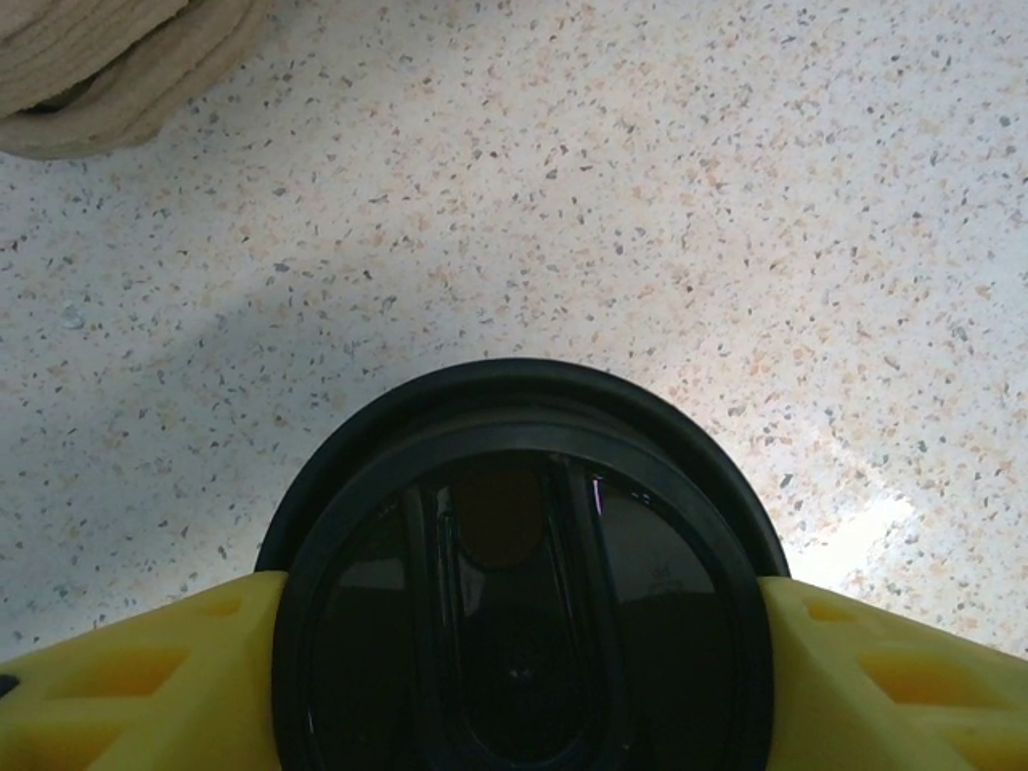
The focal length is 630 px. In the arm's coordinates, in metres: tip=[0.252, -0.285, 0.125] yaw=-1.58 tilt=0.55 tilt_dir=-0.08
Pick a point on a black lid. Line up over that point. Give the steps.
Black lid: at (522, 562)
Going straight down, the gripper lands at: (522, 614)
Error right in the image ≈ 0.000 m
Error up in the image ≈ 0.008 m
Image right, in the arm's axes = (cos(yaw), sin(yaw)) = (cos(-1.58), sin(-1.58)) = (-0.009, -1.000)
Image up, in the arm's axes = (-sin(yaw), cos(yaw)) = (1.000, -0.009)
Move = error right · image right + error up · image up = 0.000 · (-0.009, -1.000) + 0.008 · (1.000, -0.009) = (0.008, 0.000) m
New position = tip + move = (0.252, -0.285) + (0.008, 0.000) = (0.260, -0.285) m
Length of the move = √(0.008² + 0.000²) = 0.008 m
Already lined up (within 0.02 m)? 0.008 < 0.02, so yes
